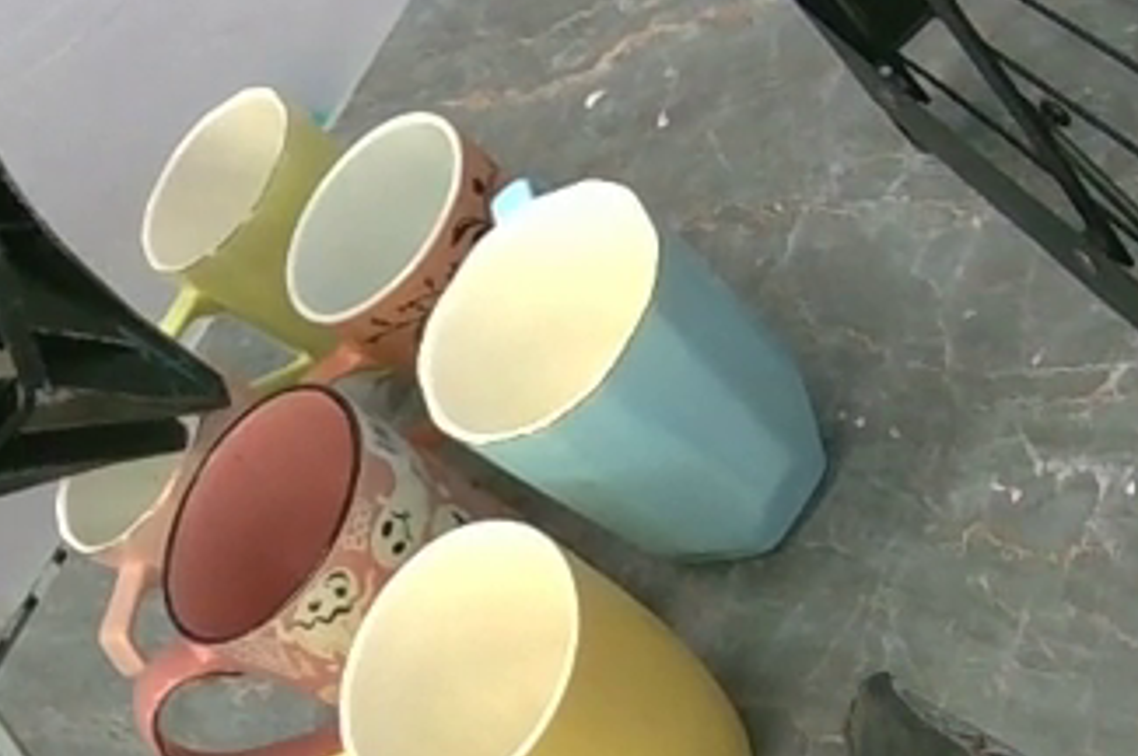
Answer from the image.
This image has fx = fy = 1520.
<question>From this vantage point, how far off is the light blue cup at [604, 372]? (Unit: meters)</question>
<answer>The depth is 0.386 meters.</answer>
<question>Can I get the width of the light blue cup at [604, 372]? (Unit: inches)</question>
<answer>2.9 inches or so.</answer>
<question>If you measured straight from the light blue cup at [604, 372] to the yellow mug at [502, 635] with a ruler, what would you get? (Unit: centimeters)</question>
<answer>Approximately 7.6 centimeters.</answer>
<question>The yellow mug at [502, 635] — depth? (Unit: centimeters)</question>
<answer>Roughly 41.0 centimeters from the viewpoint.</answer>
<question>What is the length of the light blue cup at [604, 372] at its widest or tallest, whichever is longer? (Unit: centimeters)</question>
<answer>12.1 centimeters, roughly.</answer>
